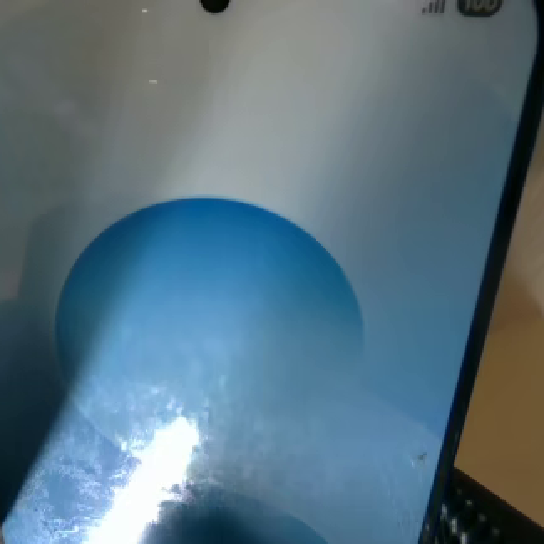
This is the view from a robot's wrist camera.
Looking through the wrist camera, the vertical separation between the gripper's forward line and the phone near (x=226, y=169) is 57 mm up.
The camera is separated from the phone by 68 mm.
